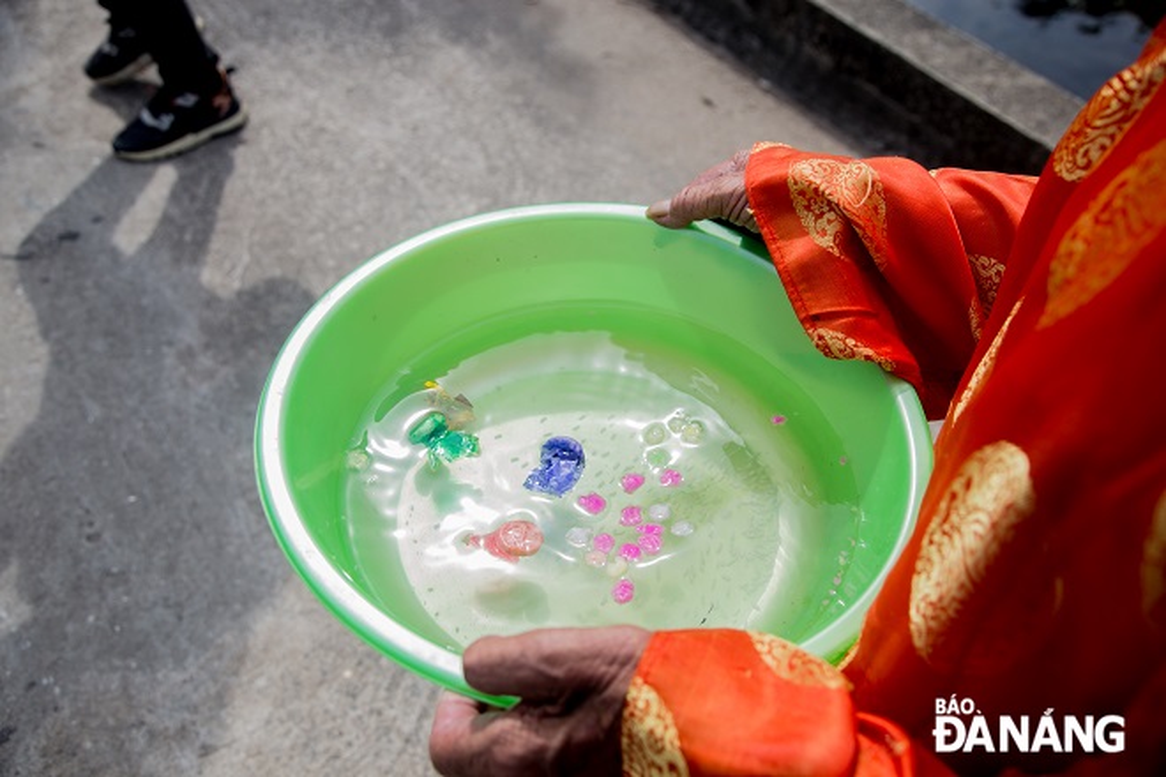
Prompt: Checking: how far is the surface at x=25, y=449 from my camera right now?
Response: 2.10 metres

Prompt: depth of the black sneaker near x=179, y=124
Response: 2.58 metres

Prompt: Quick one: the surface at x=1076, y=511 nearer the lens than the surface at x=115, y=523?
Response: yes

